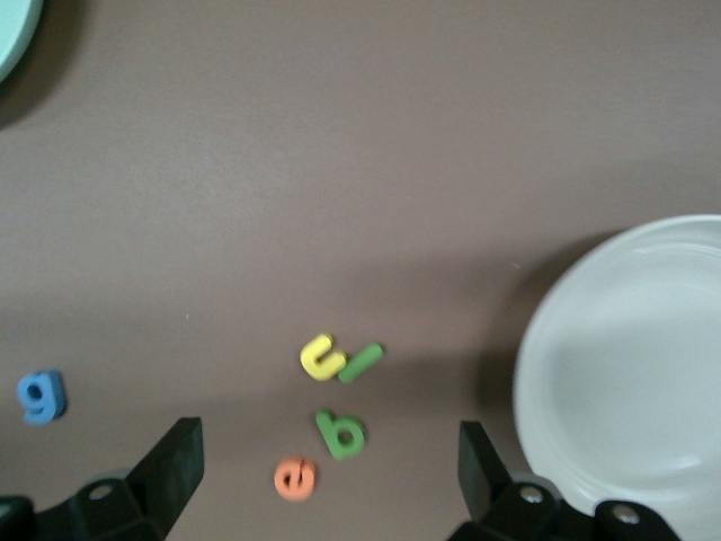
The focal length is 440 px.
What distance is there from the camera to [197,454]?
147 millimetres

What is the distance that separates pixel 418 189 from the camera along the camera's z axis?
26.4 cm

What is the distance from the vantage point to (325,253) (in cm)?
27.0

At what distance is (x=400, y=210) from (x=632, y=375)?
177 mm

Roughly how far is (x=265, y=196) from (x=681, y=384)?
0.283 m

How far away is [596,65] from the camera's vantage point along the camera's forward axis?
252 mm

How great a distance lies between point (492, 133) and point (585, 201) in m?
0.069

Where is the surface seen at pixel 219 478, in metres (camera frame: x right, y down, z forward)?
(-0.096, 0.137, 0.288)

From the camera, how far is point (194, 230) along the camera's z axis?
271 millimetres

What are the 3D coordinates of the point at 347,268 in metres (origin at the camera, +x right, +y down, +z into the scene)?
(-0.010, -0.002, 0.270)

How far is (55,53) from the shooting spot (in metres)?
0.263

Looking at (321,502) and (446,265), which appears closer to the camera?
(446,265)

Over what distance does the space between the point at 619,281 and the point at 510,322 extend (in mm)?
69

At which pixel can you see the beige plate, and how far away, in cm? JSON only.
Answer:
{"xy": [632, 371], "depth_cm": 26.8}

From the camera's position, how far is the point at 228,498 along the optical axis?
290mm

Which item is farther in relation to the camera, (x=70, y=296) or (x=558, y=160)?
(x=70, y=296)

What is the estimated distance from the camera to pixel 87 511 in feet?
0.325
